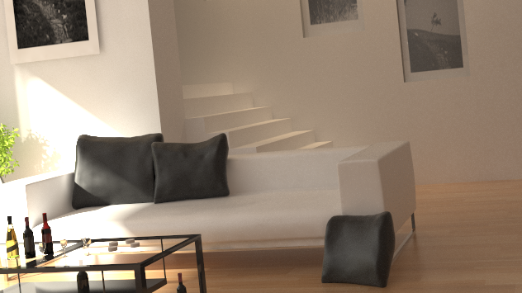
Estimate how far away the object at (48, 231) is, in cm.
437.3
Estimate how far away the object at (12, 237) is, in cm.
431.9
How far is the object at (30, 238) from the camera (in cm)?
429.7
